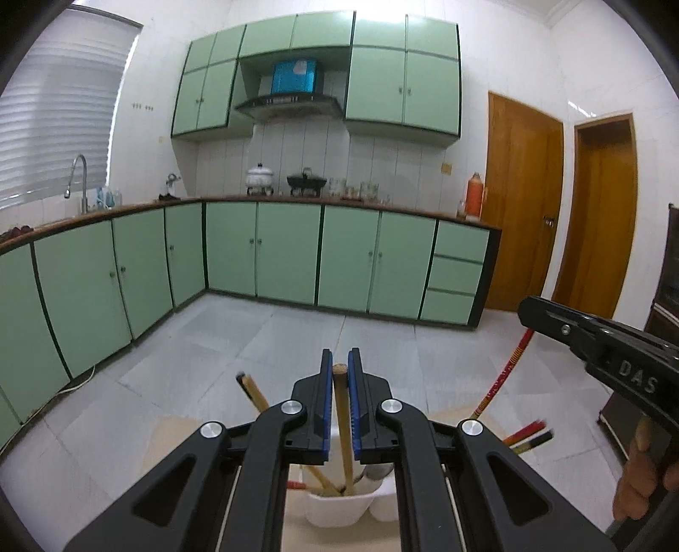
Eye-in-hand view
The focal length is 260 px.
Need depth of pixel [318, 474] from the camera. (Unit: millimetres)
190 mm

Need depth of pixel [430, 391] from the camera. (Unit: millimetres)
1157 mm

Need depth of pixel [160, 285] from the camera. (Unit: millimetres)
1375 mm

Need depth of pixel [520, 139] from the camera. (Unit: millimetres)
1605 mm

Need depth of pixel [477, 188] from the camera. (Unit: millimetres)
1552 mm

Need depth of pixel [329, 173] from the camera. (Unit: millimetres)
2017 mm

